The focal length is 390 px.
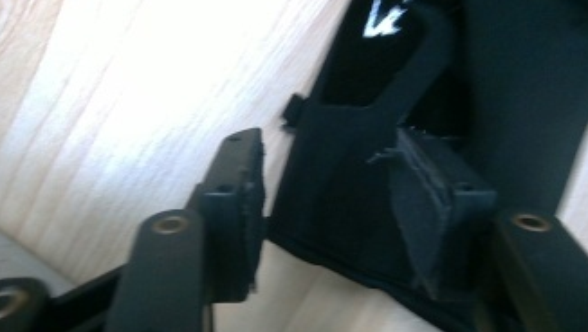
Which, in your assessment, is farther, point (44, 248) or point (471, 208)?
point (44, 248)

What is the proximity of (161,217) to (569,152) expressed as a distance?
133mm

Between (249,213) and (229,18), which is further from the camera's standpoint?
(229,18)

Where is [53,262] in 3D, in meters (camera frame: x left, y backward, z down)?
(0.087, -0.143, 0.035)

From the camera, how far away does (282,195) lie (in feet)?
0.419

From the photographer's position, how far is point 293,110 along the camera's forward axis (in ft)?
0.469

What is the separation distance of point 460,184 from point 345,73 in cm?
6.9

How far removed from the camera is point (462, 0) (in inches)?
5.30

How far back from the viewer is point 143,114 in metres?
0.150

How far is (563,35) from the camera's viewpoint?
5.18 inches

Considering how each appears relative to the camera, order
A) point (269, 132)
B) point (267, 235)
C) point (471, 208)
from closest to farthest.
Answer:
point (471, 208) → point (267, 235) → point (269, 132)

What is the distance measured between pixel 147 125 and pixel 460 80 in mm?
114

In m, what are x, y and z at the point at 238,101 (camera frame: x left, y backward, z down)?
(0.021, -0.149, -0.024)

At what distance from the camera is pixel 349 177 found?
0.126 meters

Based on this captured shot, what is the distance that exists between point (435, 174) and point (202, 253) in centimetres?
5.1

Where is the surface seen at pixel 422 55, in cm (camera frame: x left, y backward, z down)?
(-4.4, -13.3, -3.8)

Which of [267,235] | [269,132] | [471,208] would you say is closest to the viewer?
[471,208]

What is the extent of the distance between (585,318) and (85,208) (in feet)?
0.491

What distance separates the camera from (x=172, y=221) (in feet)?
0.245

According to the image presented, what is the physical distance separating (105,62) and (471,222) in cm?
14.3

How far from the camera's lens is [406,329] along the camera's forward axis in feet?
0.443

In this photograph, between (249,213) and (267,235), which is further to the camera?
(267,235)

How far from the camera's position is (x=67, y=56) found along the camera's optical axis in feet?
0.507
